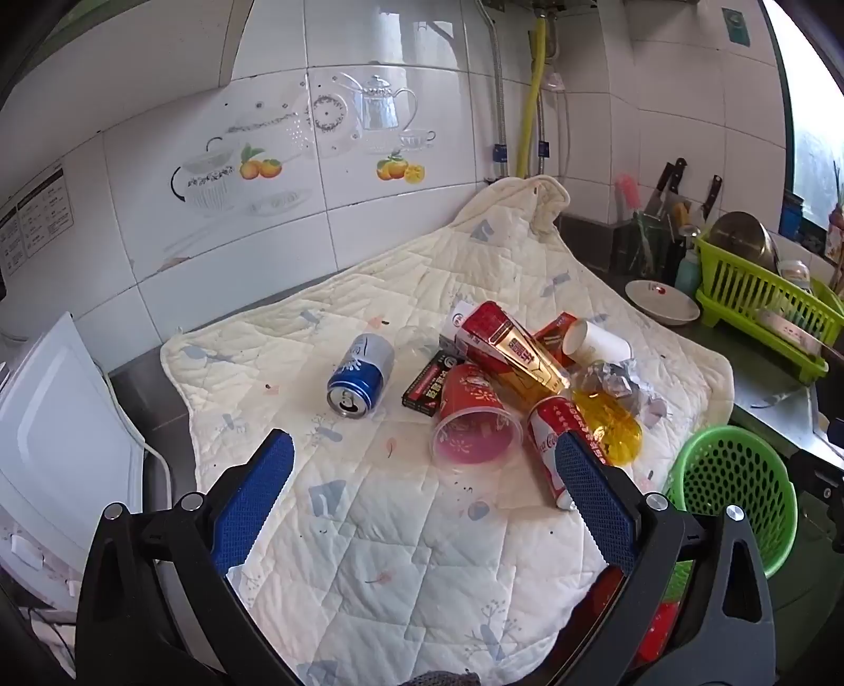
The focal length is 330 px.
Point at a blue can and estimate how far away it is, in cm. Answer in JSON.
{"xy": [356, 384], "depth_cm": 37.7}
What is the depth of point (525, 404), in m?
0.366
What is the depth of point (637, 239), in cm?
70.0
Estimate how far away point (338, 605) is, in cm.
20.8
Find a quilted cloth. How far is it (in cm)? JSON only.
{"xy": [388, 568], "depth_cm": 24.0}
